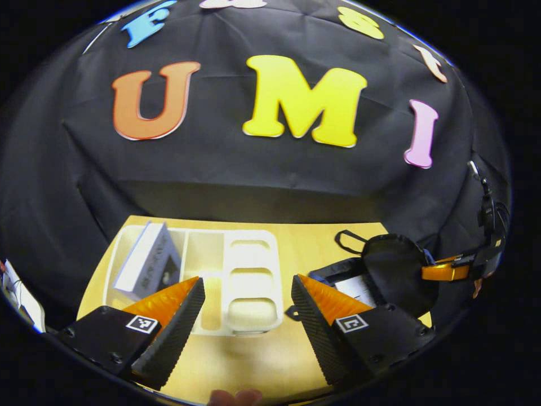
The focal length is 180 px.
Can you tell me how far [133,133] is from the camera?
1.216 feet

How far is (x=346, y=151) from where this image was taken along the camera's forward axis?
517mm

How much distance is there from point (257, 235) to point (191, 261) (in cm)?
18.3

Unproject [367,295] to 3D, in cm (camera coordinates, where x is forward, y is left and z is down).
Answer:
(37.1, -27.3, 28.1)

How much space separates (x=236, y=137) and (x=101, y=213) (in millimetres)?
684

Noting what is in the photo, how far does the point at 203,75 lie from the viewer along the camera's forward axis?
1.065 feet

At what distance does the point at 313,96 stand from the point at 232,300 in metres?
0.559

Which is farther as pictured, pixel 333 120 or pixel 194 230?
pixel 333 120

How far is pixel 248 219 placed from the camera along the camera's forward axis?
645 millimetres

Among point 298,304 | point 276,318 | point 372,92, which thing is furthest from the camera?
point 372,92

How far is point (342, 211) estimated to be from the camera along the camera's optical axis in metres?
0.678

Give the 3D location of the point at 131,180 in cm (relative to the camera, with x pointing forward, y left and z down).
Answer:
(46.0, 45.9, -9.0)

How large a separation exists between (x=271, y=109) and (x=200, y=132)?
20.4 centimetres

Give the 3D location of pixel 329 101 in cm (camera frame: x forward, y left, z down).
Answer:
(40.7, -17.3, -32.0)

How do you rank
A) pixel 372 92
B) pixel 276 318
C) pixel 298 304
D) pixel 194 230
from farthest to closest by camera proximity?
pixel 372 92
pixel 194 230
pixel 276 318
pixel 298 304

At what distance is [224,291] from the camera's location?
25.0cm

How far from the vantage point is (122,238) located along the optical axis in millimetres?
276

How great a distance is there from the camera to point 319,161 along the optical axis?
529 millimetres

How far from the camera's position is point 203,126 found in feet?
1.359

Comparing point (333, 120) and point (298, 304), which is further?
point (333, 120)

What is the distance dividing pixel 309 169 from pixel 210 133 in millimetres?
318

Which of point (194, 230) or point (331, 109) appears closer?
point (194, 230)

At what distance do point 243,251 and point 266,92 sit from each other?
432 millimetres
